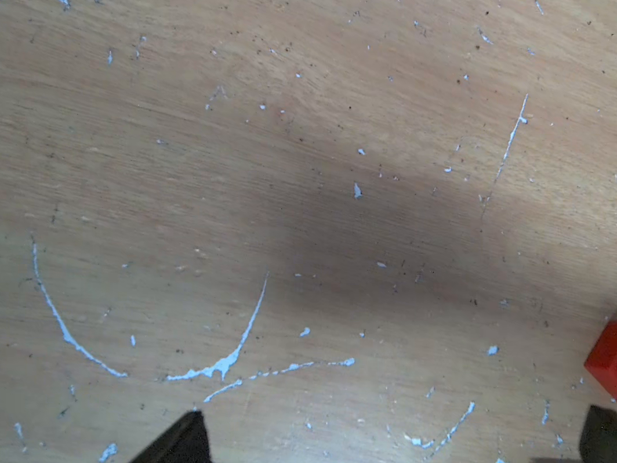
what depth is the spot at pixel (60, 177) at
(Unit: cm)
approx. 20.0 cm
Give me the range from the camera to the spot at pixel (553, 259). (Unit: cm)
approx. 20.4 cm
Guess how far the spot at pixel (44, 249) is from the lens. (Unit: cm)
approx. 19.6 cm
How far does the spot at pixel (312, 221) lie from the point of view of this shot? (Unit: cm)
approx. 20.2 cm
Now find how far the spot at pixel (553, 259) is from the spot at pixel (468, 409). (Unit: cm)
approx. 9.2 cm
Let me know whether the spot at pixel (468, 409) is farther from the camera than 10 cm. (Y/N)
Y
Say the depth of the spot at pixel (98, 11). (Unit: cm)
approx. 21.2 cm
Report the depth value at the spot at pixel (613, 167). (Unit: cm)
approx. 21.4 cm
